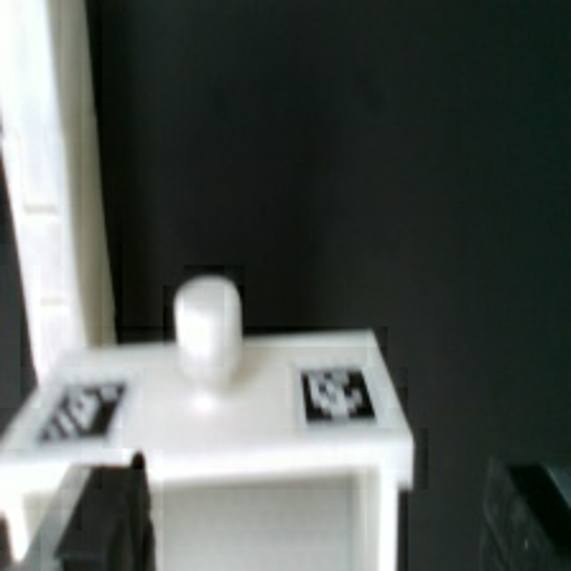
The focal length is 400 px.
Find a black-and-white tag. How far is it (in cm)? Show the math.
Pixel: (337, 396)
Endpoints: (301, 399), (367, 394)
Apparent size = sqrt((367 - 301)^2 + (399 - 394)^2) = 66 px
Physical size ≈ 2.0 cm
Distance = focal length * physical size / apparent size = 400 * 2.0 / 66 = 12.1 cm
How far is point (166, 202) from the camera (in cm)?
17.8
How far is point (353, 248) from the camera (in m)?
0.19
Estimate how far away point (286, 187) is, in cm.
17.8
